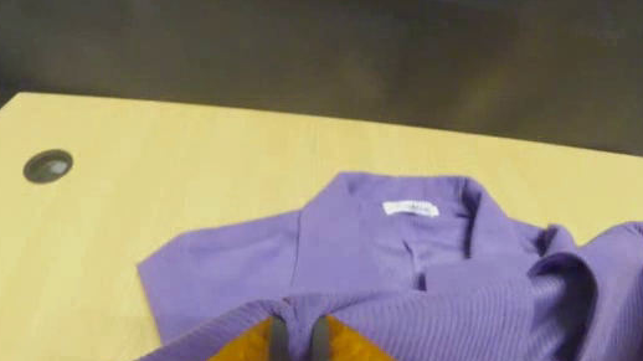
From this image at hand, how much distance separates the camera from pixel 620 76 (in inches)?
17.05

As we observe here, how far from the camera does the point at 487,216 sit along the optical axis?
0.340 metres

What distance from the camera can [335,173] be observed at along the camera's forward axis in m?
0.417

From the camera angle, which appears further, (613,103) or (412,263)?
(613,103)

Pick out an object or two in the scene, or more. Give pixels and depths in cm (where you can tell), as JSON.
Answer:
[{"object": "wooden table", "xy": [1, 297], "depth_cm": 22.3}, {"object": "small white label", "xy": [411, 207], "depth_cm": 36.0}, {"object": "purple garment", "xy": [374, 284]}]

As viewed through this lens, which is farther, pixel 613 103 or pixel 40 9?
pixel 613 103

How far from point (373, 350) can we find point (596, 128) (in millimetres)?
583

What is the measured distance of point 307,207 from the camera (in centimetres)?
34.5

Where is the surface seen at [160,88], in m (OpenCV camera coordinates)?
(-0.209, -0.135, 0.474)

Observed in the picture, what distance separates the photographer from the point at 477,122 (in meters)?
0.511

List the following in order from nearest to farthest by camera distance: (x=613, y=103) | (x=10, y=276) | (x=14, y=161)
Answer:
1. (x=10, y=276)
2. (x=14, y=161)
3. (x=613, y=103)

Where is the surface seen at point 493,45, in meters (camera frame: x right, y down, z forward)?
(0.215, -0.185, 0.430)

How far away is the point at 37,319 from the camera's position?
0.221 m

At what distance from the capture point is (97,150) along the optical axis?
1.247 ft

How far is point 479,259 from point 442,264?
0.031 meters

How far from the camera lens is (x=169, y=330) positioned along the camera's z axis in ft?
0.747

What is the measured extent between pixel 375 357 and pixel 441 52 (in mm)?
421

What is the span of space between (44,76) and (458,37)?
22.60 inches
